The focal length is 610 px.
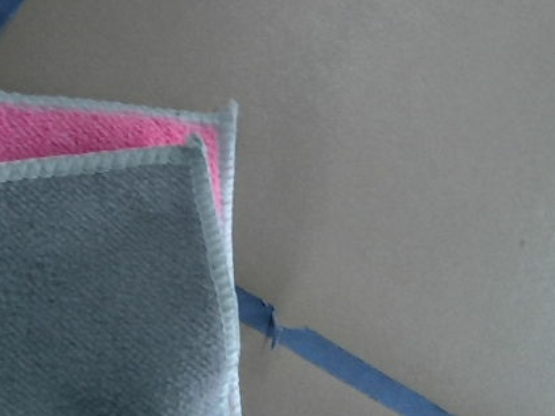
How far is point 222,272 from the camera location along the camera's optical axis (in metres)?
0.18

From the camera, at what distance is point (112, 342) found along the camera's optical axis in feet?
0.56

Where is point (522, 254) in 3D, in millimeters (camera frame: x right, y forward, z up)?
(96, 249, -18)

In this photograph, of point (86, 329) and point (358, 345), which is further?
point (358, 345)

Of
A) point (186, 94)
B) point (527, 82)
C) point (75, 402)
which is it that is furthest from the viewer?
point (527, 82)

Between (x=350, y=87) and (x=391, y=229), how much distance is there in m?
0.05

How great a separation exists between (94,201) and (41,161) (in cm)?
1.8

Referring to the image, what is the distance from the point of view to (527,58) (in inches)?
9.81

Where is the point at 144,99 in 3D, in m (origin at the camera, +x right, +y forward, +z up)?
(-0.043, 0.196, 0.035)

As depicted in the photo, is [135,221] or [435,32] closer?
[135,221]

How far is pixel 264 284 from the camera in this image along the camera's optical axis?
0.693 ft

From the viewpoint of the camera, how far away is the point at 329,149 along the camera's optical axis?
0.22 metres

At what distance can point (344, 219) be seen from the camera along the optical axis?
222 millimetres

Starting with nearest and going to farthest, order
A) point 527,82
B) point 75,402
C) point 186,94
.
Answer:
1. point 75,402
2. point 186,94
3. point 527,82

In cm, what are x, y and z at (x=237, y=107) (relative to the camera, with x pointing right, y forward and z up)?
(-1.3, 20.5, 3.4)

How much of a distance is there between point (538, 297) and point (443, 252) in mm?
48

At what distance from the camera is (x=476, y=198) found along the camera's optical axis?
0.792 ft

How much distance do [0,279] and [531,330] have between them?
0.653ft

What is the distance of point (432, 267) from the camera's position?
235mm

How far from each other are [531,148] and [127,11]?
0.534 feet

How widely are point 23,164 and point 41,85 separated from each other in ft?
0.10

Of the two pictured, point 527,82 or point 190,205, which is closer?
point 190,205

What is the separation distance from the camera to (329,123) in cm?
21.9
